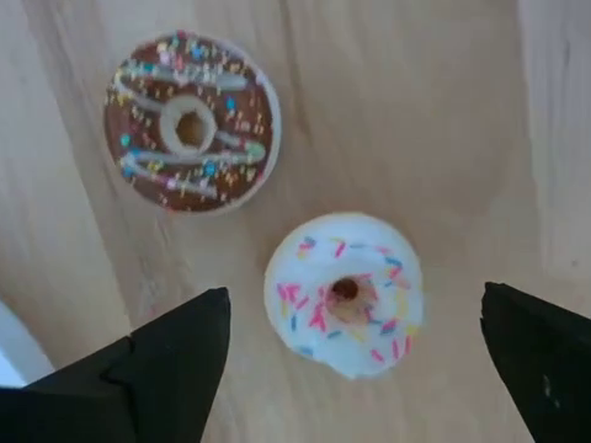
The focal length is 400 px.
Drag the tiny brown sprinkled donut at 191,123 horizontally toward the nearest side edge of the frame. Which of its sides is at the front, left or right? left
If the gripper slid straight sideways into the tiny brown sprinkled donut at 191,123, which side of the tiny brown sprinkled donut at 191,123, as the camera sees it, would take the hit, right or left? right
